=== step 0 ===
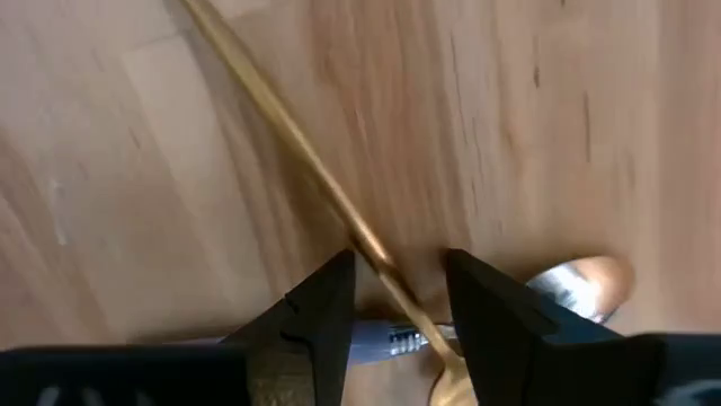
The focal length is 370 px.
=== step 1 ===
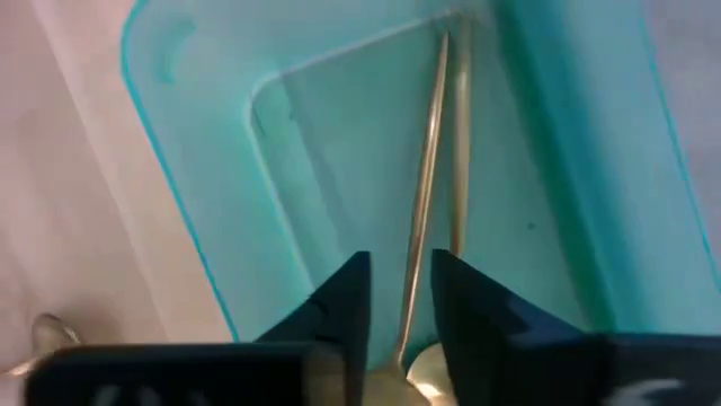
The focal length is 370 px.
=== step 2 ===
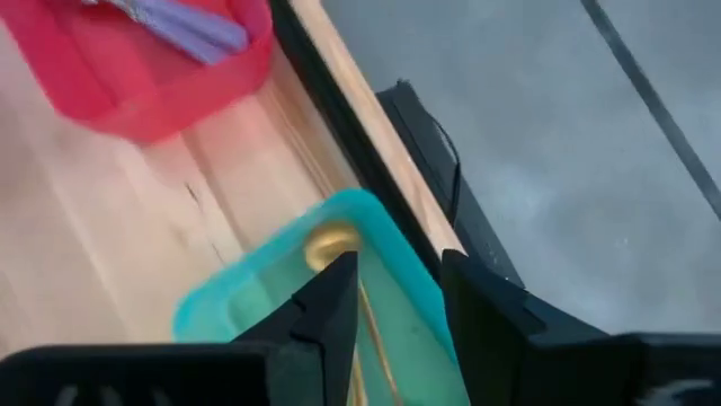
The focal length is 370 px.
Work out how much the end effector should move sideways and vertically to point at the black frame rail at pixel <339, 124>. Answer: 3.2 centimeters left / 1.5 centimeters up
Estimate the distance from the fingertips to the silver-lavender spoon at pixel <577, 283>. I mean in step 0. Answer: ~5.6 centimeters
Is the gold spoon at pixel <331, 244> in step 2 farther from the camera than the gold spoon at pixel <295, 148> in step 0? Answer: yep
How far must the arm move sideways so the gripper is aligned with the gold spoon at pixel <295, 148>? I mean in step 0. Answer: 2.9 centimeters left
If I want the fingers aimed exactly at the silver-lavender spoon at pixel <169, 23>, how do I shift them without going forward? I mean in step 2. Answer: 15.3 centimeters left / 8.6 centimeters up
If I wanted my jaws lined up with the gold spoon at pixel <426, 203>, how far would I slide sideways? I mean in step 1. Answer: 1.5 centimeters right
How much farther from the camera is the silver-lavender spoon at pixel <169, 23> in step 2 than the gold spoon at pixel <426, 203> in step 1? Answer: 9.7 centimeters
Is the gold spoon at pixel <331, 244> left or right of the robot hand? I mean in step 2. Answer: left
